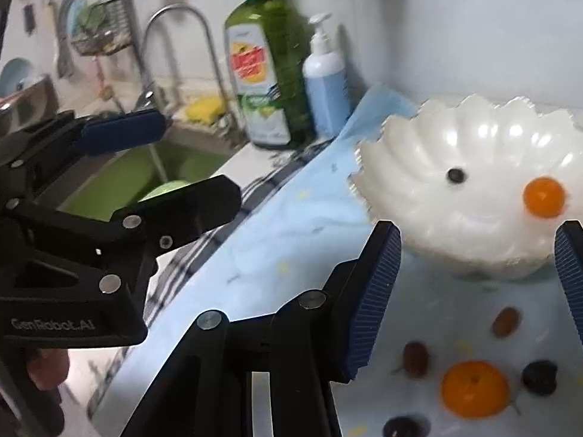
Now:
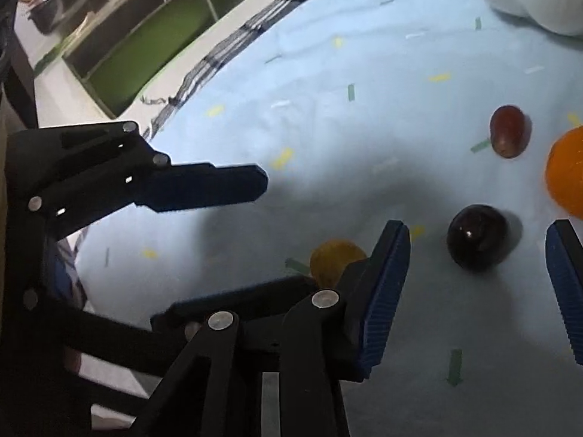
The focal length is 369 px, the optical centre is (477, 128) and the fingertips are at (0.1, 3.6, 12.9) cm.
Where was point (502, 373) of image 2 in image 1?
out of view
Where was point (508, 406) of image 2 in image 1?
out of view
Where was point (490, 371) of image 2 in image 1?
out of view
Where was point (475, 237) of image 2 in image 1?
out of view
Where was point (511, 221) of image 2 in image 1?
[422, 422]
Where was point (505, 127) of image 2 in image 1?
[412, 362]
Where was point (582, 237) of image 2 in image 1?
[470, 427]
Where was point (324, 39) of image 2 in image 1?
[271, 263]
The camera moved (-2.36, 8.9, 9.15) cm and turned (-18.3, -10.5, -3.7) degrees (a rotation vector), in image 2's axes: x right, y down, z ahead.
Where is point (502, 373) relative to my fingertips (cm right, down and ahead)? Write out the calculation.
Match in image 1: out of view, so can't triangulate
Depth ≈ 12.0 cm
Right of the camera ≈ 1.0 cm
Down from the camera ≈ 9.5 cm
Offset = (right, down, depth) − fingertips = (1.0, 9.5, 12.0) − (0.1, 3.6, 12.9) = (0.9, 5.9, -0.9) cm
Between the fingers? no
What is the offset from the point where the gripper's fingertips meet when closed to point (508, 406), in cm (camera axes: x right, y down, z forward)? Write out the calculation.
Match in image 1: out of view, so can't triangulate
Depth ≈ 11.0 cm
Right of the camera ≈ 1.2 cm
Down from the camera ≈ 10.5 cm
Offset = (right, down, depth) − fingertips = (1.2, 10.5, 11.0) − (0.1, 3.6, 12.9) = (1.1, 6.9, -1.9) cm
Between the fingers? no
